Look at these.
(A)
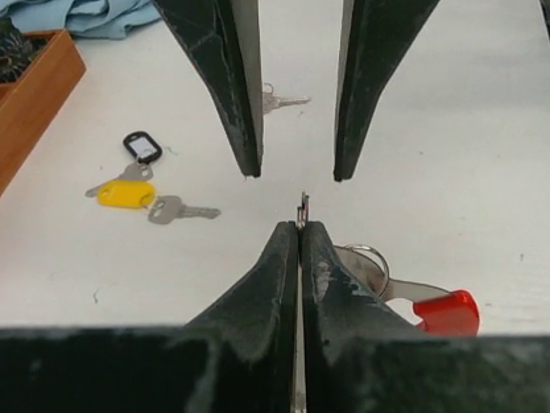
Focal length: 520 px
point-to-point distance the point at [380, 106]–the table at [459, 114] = 2.5 inches
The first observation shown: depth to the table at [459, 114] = 15.3 inches
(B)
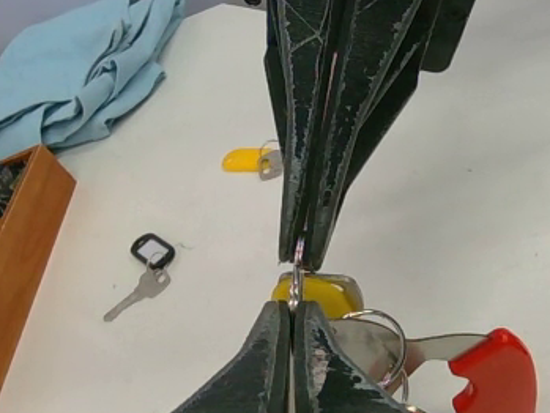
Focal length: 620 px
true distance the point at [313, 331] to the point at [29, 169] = 17.6 inches
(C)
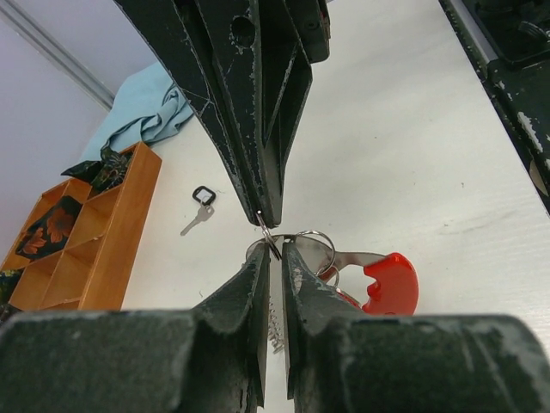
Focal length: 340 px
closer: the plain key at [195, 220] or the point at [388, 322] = the point at [388, 322]
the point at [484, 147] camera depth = 11.1 inches
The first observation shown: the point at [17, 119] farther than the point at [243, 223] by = 3.3 inches
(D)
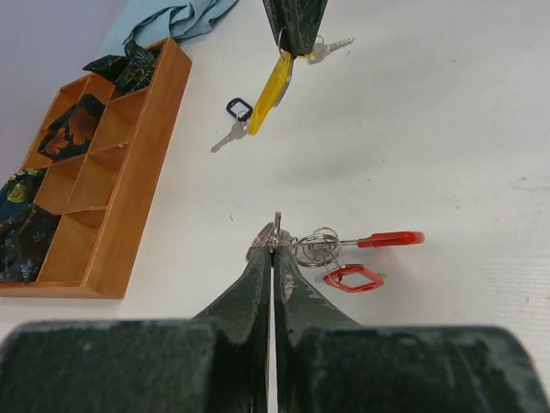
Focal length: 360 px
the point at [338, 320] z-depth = 3.0 inches
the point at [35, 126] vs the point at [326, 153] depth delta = 10.0 inches
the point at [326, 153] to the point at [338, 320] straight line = 10.5 inches
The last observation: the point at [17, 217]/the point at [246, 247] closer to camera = the point at [246, 247]
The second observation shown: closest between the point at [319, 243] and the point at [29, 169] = the point at [319, 243]
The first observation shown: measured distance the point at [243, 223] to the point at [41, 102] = 9.5 inches
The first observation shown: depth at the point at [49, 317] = 13.4 inches
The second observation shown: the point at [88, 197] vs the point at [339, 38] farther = the point at [88, 197]
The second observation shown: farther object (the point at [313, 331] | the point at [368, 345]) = the point at [368, 345]
